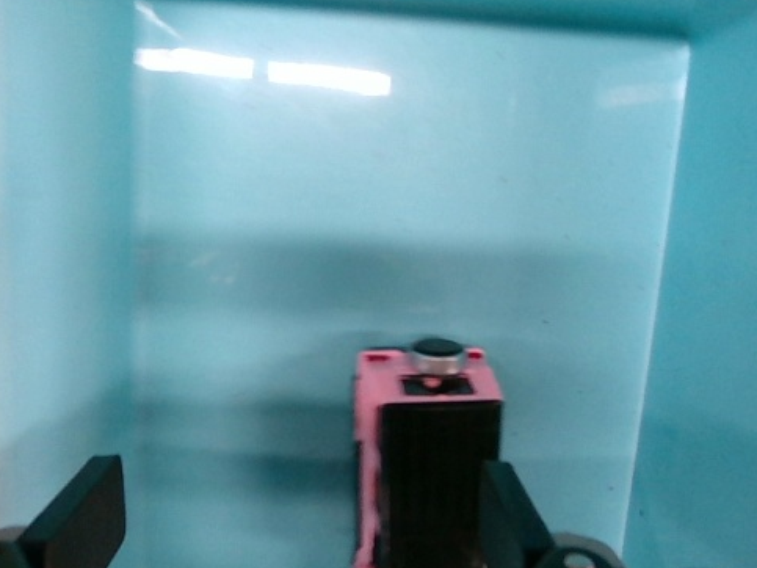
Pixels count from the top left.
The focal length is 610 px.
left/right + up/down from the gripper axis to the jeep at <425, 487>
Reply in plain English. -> To center the jeep at <425, 487> on the tool axis, the gripper moves 3.8 centimetres to the right and 2.6 centimetres down.
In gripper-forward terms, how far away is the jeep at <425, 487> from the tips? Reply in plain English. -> For the fingertips to be even with the jeep at <425, 487>, the arm must advance 4.3 centimetres.
